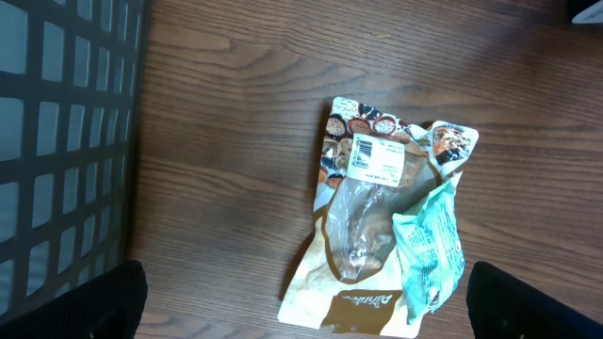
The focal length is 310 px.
The real-world width of the white barcode label at (375, 166) is close to 5cm.
The Euclidean distance from the packet at (380, 271) to the white barcode label at (375, 166) measures 10cm.
